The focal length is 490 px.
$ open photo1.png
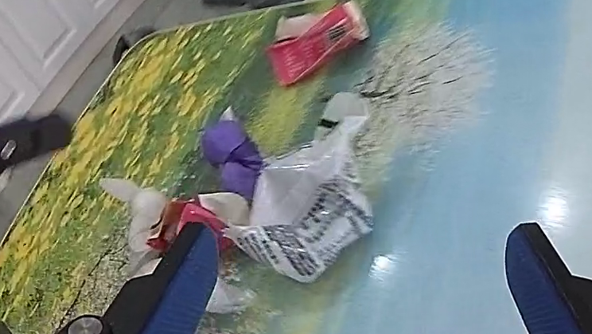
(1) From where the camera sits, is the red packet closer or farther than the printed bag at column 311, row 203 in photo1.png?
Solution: Farther
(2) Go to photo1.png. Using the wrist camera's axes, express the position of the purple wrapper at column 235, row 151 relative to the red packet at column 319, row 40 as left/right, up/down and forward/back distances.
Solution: Left by 4.7 centimetres, then down by 7.9 centimetres, then back by 7.5 centimetres
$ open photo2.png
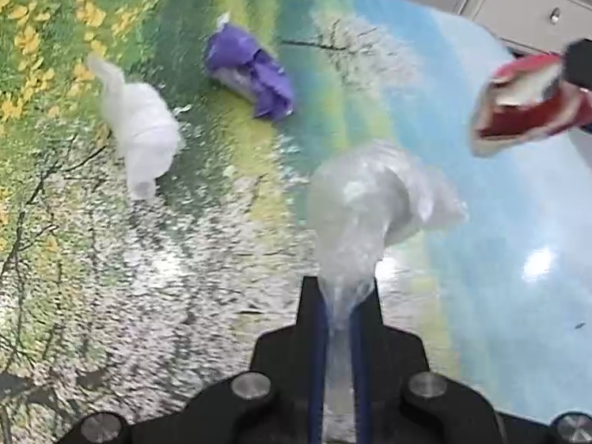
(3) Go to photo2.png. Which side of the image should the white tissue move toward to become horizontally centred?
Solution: Right
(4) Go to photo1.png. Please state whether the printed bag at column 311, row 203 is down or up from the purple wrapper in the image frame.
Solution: Down
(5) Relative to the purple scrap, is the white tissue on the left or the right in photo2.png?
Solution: Left
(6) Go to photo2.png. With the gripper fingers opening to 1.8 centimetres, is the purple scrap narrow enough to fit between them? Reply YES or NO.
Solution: NO
